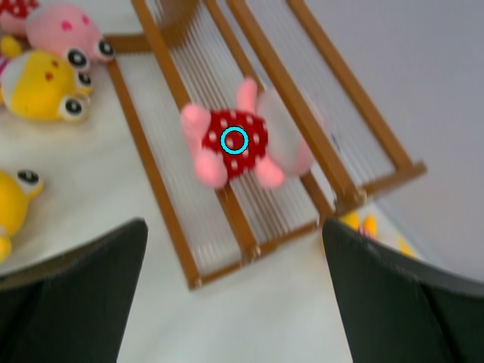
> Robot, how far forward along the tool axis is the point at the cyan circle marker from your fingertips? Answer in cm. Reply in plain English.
16.1 centimetres more.
